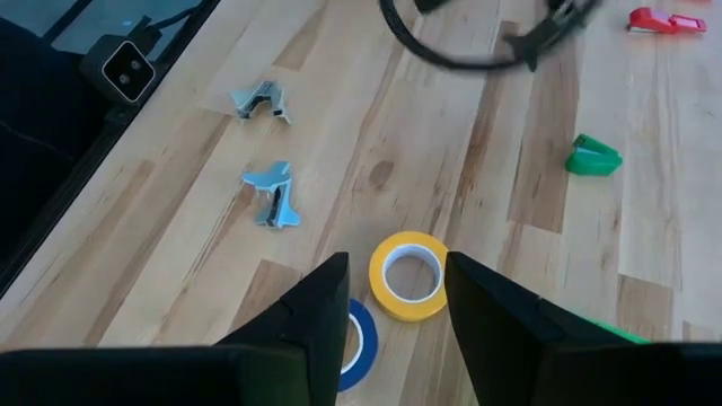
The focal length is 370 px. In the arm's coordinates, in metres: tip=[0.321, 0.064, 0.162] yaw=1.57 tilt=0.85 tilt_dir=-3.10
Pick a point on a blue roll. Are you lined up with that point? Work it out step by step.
Blue roll: at (361, 337)
Spot straight below the gripper: (395, 343)
Error right in the picture: about -0.023 m
Error up in the picture: about 0.001 m
Picture right, in the arm's axes = (cos(yaw), sin(yaw)) = (cos(1.57), sin(1.57)) = (0.001, 1.000)
Picture up, in the arm's axes = (-sin(yaw), cos(yaw)) = (-1.000, 0.001)
Move = error right * picture right + error up * picture up = -0.023 * (0.001, 1.000) + 0.001 * (-1.000, 0.001) = (-0.001, -0.023) m
Target = tip + move = (0.321, 0.064) + (-0.001, -0.023) = (0.320, 0.041) m
Length of the move = sqrt((-0.001)^2 + (-0.023)^2) = 0.023 m
Lined up (within 0.02 m)? 0.023 >= 0.02, so no
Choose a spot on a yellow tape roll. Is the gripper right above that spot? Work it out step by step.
Yellow tape roll: at (411, 274)
Spot straight below the gripper: (395, 343)
Error right in the picture: about 0.014 m
Error up in the picture: about 0.049 m
Picture right, in the arm's axes = (cos(yaw), sin(yaw)) = (cos(1.57), sin(1.57)) = (0.001, 1.000)
Picture up, in the arm's axes = (-sin(yaw), cos(yaw)) = (-1.000, 0.001)
Move = error right * picture right + error up * picture up = 0.014 * (0.001, 1.000) + 0.049 * (-1.000, 0.001) = (-0.049, 0.014) m
Target = tip + move = (0.321, 0.064) + (-0.049, 0.014) = (0.272, 0.078) m
Length of the move = sqrt((-0.049)^2 + 0.014^2) = 0.051 m
Lined up (within 0.02 m)? 0.051 >= 0.02, so no
